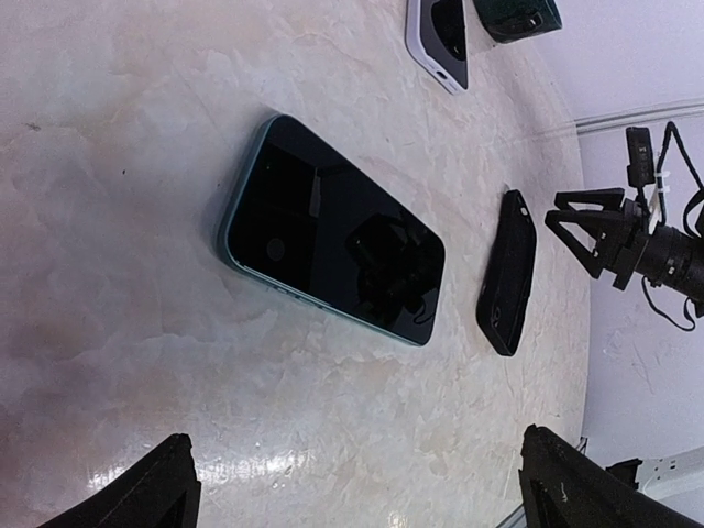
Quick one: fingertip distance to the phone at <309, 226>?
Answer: 10.1 cm
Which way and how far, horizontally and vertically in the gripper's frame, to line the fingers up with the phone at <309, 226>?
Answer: left: 1.9 cm, up: 2.9 cm
